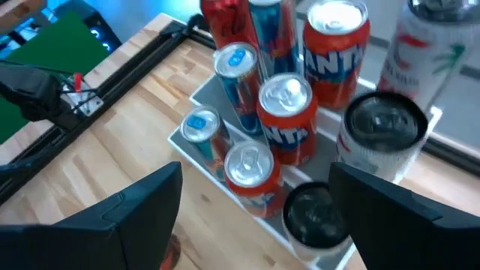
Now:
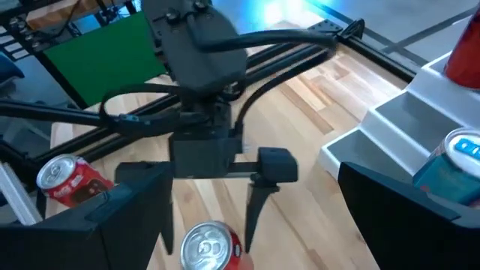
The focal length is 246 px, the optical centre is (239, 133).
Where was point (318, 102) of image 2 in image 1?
[172, 99]
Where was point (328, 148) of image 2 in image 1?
[171, 138]
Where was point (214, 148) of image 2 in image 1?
moved
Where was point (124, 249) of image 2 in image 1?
on the gripper
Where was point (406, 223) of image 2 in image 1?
on the gripper
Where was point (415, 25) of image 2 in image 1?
out of view
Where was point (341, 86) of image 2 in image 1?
[190, 79]
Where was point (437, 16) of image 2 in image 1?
out of view
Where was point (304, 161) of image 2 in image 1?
[164, 151]
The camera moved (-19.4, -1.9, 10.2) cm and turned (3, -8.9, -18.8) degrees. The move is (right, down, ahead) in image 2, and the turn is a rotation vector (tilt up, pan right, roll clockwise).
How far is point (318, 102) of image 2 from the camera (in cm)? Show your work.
In image 1: (172, 99)
Lens distortion: small
With the camera's turn undone = (172, 99) rotated by (-3, 8.9, 18.8) degrees = (223, 100)
Parallax in x = 223 - 318 = -95 px
Pixels from centre = 223 - 239 = -16 px
Depth = (focal length * move right - pixels from centre * move ahead) / parallax = (246 * (-19.4) - (-16) * 10.2) / (-95) = (-4772.4 - (-163.2)) / (-95) = -4609.2 / (-95) = 48.5 cm
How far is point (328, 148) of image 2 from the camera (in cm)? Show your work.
In image 1: (171, 138)
Lens distortion: small
With the camera's turn undone = (171, 138) rotated by (-3, 8.9, 18.8) degrees = (210, 135)
Parallax in x = 210 - 328 = -118 px
Pixels from centre = 210 - 239 = -29 px
Depth = (focal length * move right - pixels from centre * move ahead) / parallax = (246 * (-19.4) - (-29) * 10.2) / (-118) = (-4772.4 - (-295.8)) / (-118) = -4476.6 / (-118) = 37.9 cm
